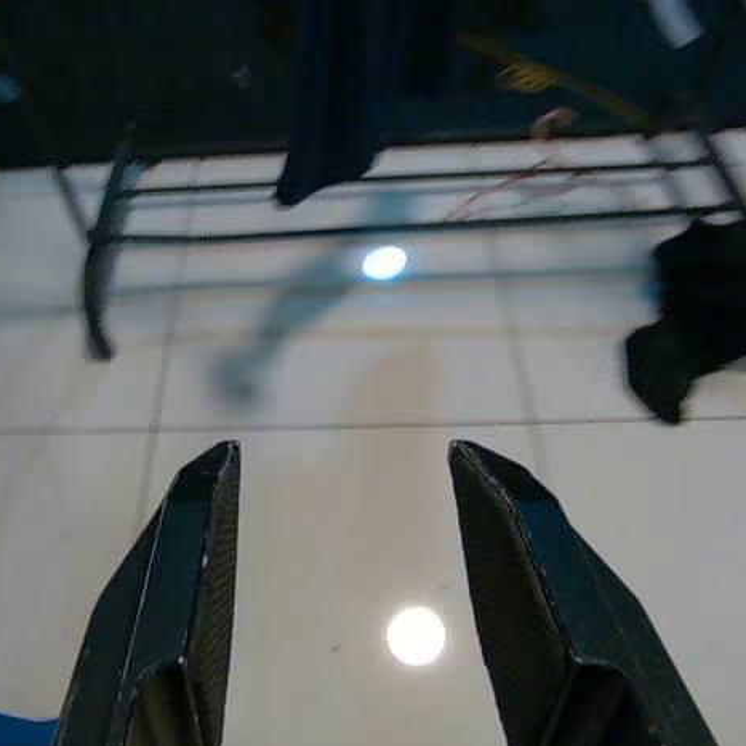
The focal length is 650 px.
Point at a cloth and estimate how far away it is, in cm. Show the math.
Location: (729, 276)
Endpoints: (659, 244), (743, 355)
Span in pixels = √((743 − 659)² + (355 − 244)²) = 139 px
Actual span ≈ 21.4 cm
Depth = focal length × actual span / span in pixels = 650 × 21.4 / 139 = 100.1 cm
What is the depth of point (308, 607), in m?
0.846
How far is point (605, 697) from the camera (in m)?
0.068
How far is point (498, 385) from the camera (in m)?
0.988
